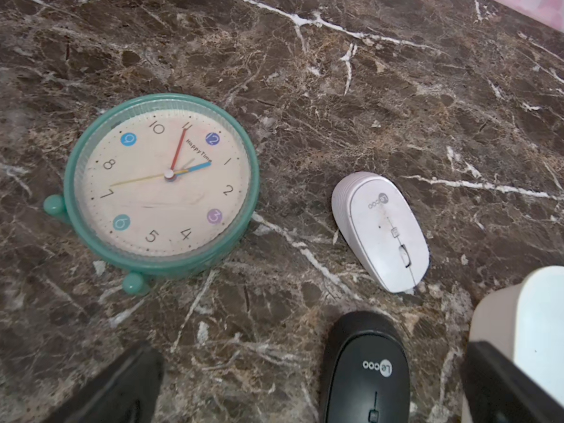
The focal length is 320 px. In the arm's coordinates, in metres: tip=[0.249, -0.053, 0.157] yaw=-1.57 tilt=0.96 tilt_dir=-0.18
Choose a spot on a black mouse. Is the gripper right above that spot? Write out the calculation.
Black mouse: at (363, 386)
Going straight down, the gripper lands at: (259, 353)
Error right in the picture ≈ 0.064 m
Error up in the picture ≈ -0.018 m
Picture right, in the arm's axes = (cos(yaw), sin(yaw)) = (cos(-1.57), sin(-1.57)) = (0.001, -1.000)
Picture up, in the arm's axes = (-sin(yaw), cos(yaw)) = (1.000, 0.001)
Move = error right * picture right + error up * picture up = 0.064 * (0.001, -1.000) + (-0.018) * (1.000, 0.001) = (-0.018, -0.064) m
Target = tip + move = (0.249, -0.053) + (-0.018, -0.064) = (0.231, -0.117) m
Length of the move = sqrt((-0.018)^2 + (-0.064)^2) = 0.066 m
Lined up (within 0.02 m)? 0.066 >= 0.02, so no
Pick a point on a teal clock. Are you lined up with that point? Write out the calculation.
Teal clock: at (160, 187)
Going straight down, the gripper lands at: (259, 353)
Error right in the picture ≈ -0.078 m
Error up in the picture ≈ 0.095 m
Picture right, in the arm's axes = (cos(yaw), sin(yaw)) = (cos(-1.57), sin(-1.57)) = (0.001, -1.000)
Picture up, in the arm's axes = (-sin(yaw), cos(yaw)) = (1.000, 0.001)
Move = error right * picture right + error up * picture up = -0.078 * (0.001, -1.000) + 0.095 * (1.000, 0.001) = (0.095, 0.078) m
Target = tip + move = (0.249, -0.053) + (0.095, 0.078) = (0.344, 0.025) m
Length of the move = sqrt(0.095^2 + 0.078^2) = 0.123 m
Lined up (within 0.02 m)? 0.123 >= 0.02, so no
